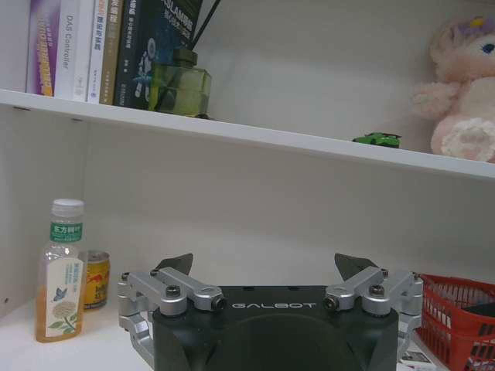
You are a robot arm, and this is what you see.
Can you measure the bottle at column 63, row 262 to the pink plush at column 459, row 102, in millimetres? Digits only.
645
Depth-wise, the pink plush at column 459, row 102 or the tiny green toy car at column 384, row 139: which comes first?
tiny green toy car
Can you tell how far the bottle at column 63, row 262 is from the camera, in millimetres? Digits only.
373
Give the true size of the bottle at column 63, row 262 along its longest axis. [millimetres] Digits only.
197
